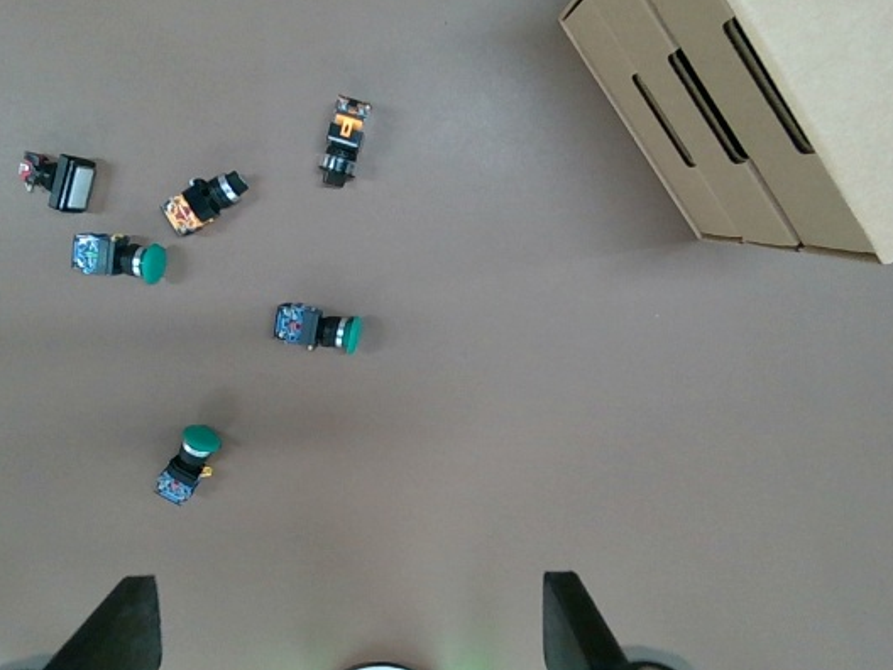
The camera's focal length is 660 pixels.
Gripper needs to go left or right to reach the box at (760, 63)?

Easy: right.

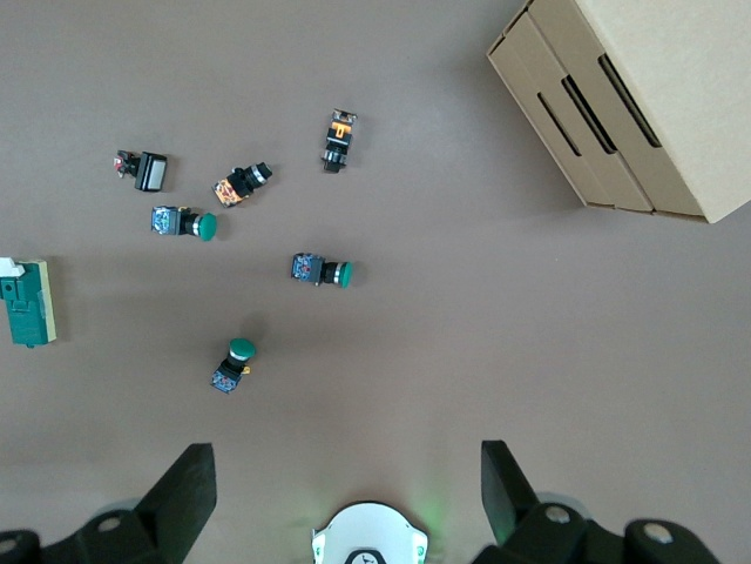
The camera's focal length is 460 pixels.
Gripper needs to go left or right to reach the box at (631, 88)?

Easy: right.

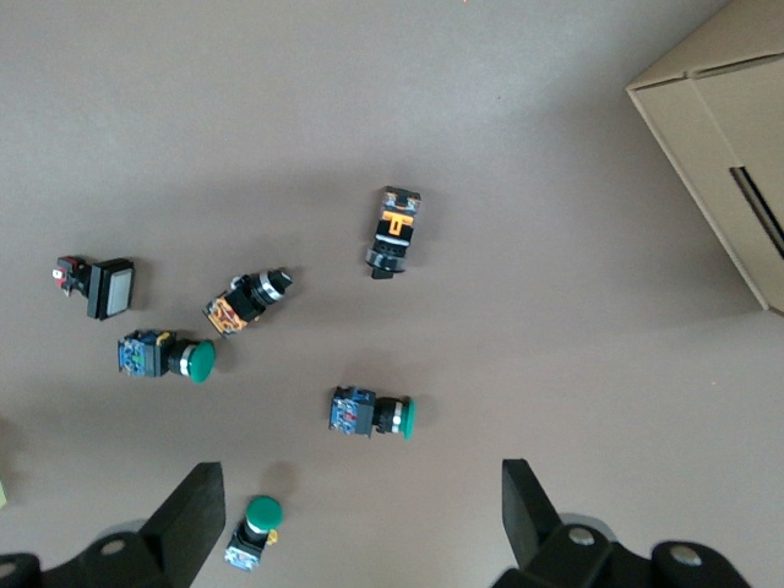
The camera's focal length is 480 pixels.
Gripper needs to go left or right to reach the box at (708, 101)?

Easy: right.

